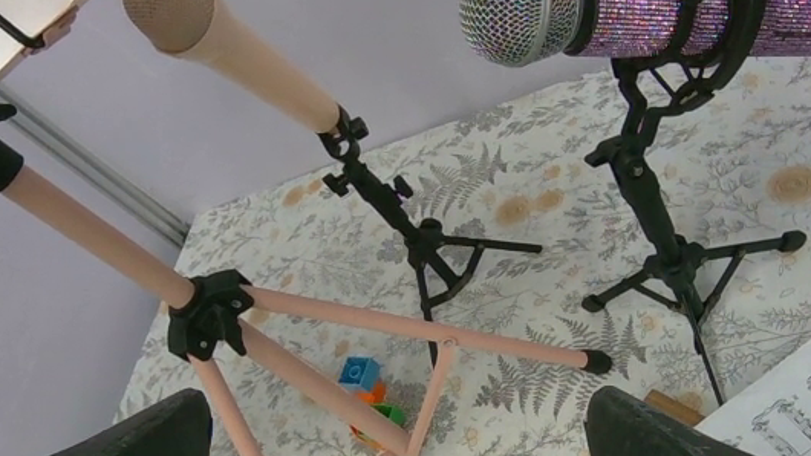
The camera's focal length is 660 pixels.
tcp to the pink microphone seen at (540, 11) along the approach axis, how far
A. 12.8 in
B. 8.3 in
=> B. 8.3 in
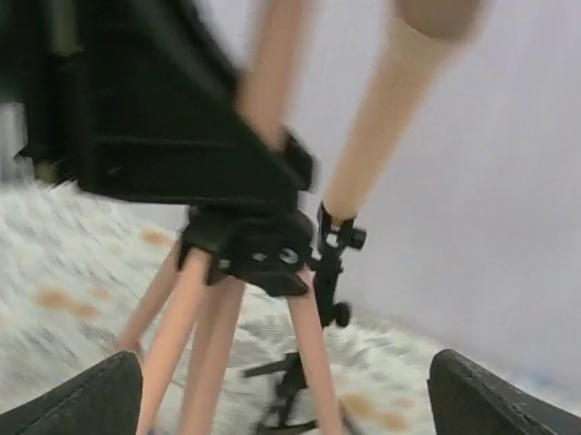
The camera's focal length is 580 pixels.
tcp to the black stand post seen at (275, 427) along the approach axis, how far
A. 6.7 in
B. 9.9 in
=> A. 6.7 in
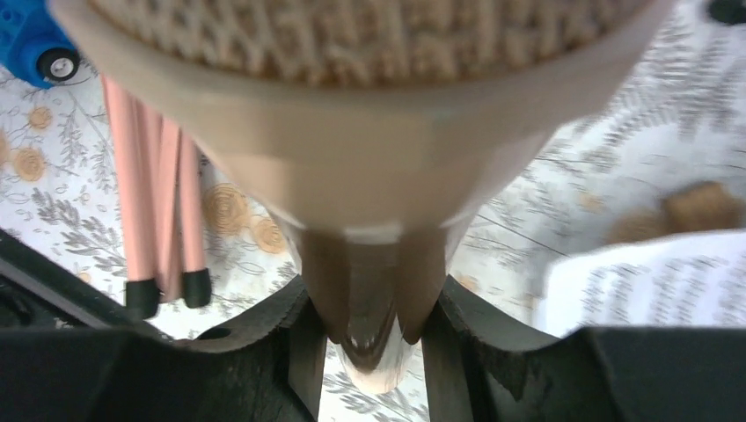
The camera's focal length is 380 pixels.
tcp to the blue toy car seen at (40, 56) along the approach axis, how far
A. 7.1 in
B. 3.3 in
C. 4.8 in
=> A. 7.1 in
